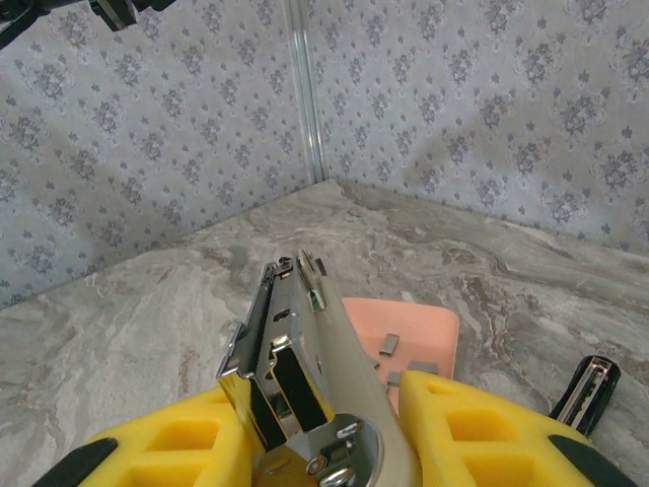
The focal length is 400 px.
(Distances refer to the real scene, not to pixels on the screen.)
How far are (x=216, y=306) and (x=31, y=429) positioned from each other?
0.22 m

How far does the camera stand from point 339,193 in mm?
835

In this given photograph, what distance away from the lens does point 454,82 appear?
623 mm

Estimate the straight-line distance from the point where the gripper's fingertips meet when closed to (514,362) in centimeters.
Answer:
33.8

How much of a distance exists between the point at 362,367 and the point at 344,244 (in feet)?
1.78

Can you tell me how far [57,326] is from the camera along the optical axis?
1.724 feet

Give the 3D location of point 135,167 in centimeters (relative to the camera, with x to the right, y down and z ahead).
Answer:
(-34.3, -13.7, 70.8)

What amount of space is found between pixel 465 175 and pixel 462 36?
0.701ft

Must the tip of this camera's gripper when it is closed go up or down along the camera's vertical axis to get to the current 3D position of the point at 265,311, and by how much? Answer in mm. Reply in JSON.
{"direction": "up", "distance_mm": 20}

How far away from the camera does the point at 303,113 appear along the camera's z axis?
897 mm

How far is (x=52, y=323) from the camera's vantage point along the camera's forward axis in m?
0.53

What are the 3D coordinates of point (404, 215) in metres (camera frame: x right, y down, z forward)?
(0.137, -0.050, 0.694)

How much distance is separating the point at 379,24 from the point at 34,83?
558mm

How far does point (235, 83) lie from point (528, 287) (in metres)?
0.64

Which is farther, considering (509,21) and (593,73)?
(509,21)

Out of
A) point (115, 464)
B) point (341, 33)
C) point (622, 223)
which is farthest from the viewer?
point (341, 33)

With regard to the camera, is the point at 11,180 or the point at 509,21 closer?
the point at 509,21

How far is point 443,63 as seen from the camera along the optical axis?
626 millimetres

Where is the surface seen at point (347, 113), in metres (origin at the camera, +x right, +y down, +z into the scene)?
(0.045, -0.276, 0.835)

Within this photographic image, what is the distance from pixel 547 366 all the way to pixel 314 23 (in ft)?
2.48

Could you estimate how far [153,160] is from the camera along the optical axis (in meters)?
0.72

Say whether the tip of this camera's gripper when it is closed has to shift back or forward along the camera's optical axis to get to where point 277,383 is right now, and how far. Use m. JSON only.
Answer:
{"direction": "back", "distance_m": 0.024}

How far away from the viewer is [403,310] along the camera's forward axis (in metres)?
0.40

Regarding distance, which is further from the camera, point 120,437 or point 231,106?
point 231,106

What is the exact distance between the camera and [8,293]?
63.9 cm

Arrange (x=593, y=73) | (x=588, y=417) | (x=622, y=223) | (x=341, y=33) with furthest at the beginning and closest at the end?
(x=341, y=33), (x=622, y=223), (x=593, y=73), (x=588, y=417)

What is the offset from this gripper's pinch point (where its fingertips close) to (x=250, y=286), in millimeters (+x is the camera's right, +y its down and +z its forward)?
(-105, 24, 457)
